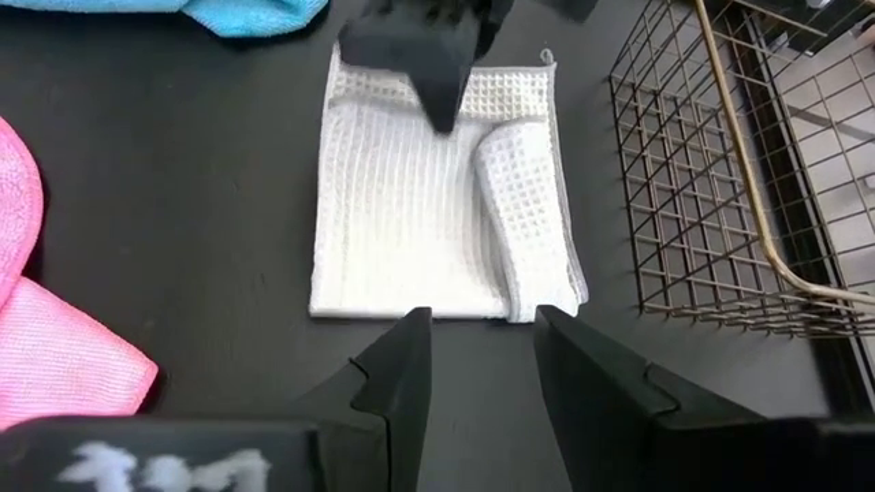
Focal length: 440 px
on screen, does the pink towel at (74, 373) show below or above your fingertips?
The pink towel at (74, 373) appears below the fingertips in the frame.
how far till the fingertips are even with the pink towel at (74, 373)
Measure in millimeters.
Roughly 70 millimeters.
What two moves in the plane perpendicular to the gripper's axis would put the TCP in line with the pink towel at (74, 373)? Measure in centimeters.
Shift 17.6 centimeters left and 6.8 centimeters down.
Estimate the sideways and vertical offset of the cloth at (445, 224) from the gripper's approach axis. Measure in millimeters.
The gripper should go 6 millimeters left and 34 millimeters down.
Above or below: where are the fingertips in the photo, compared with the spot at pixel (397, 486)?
The fingertips appear above the spot at pixel (397, 486) in the photo.
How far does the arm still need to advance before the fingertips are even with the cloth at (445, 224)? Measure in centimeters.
18.8 centimeters forward.
